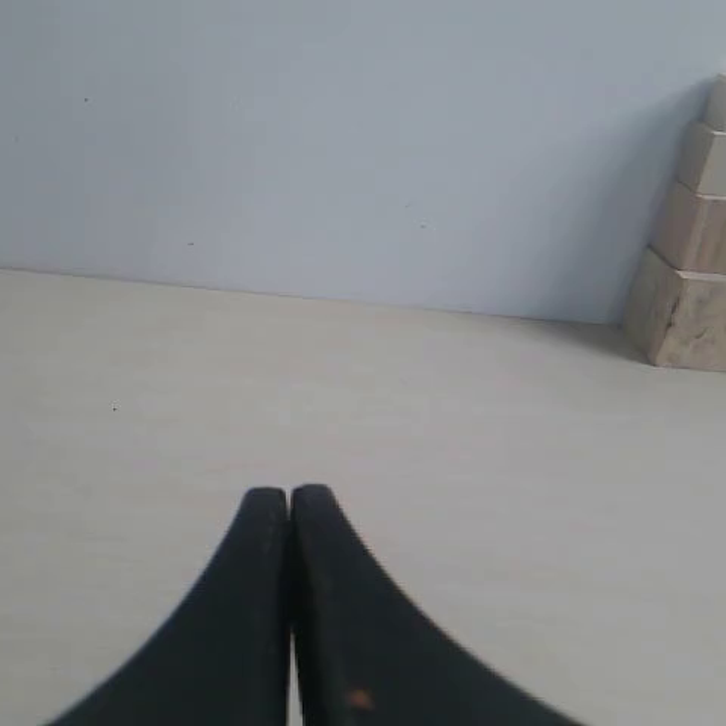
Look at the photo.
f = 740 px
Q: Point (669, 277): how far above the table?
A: approximately 7.4 cm
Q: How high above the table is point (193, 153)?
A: approximately 12.6 cm
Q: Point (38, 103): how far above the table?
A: approximately 15.5 cm
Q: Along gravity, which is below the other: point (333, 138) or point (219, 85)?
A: point (333, 138)
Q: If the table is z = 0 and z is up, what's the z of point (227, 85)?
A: approximately 18.5 cm
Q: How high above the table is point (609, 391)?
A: approximately 0.0 cm
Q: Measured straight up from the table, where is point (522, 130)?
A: approximately 17.0 cm
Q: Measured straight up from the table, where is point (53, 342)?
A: approximately 0.0 cm
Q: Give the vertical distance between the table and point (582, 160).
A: approximately 15.0 cm
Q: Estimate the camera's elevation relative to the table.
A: approximately 28.8 cm
